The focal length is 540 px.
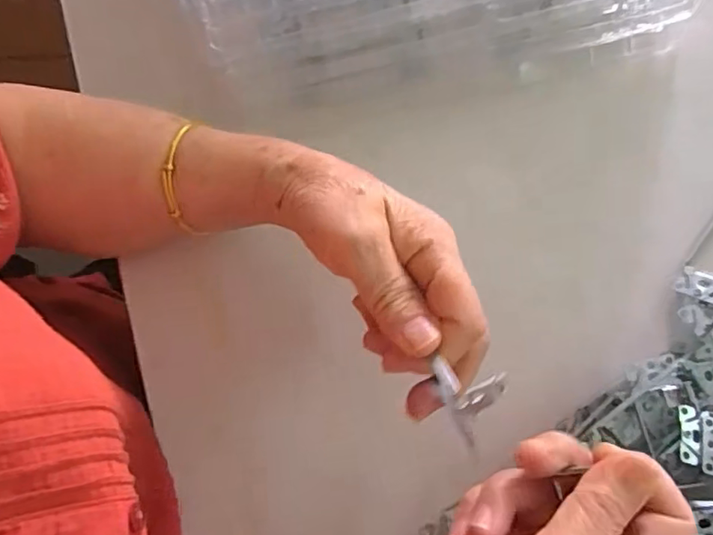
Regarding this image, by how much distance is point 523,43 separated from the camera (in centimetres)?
36.8

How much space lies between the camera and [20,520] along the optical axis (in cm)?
21.3

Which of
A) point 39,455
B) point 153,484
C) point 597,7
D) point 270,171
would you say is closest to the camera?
point 39,455

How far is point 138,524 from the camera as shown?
0.25 m

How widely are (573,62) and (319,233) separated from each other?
0.26 m

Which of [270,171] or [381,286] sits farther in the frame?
[270,171]

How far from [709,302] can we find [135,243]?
0.37 metres

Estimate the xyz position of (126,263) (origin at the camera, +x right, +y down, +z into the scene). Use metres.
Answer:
(-0.148, -0.003, 0.357)

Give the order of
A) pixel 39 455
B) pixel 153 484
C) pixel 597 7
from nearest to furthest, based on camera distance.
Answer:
pixel 39 455
pixel 153 484
pixel 597 7

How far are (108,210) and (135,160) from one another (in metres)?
0.04

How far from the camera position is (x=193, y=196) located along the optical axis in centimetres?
31.1

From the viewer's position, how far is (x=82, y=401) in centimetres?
24.1

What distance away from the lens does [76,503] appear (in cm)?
22.8

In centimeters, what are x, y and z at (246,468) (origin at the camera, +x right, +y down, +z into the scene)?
(-7.1, 13.0, 35.3)

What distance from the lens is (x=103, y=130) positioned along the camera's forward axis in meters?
0.31

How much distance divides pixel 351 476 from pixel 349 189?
0.19 m

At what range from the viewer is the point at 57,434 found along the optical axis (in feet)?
0.74

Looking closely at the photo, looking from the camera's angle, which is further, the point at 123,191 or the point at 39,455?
the point at 123,191

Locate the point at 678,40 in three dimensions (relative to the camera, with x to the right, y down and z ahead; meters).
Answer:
(0.241, -0.169, 0.394)

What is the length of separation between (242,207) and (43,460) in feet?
0.50

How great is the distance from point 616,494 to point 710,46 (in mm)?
350

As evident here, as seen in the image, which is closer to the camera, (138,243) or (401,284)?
(401,284)

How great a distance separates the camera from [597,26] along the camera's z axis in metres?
0.37
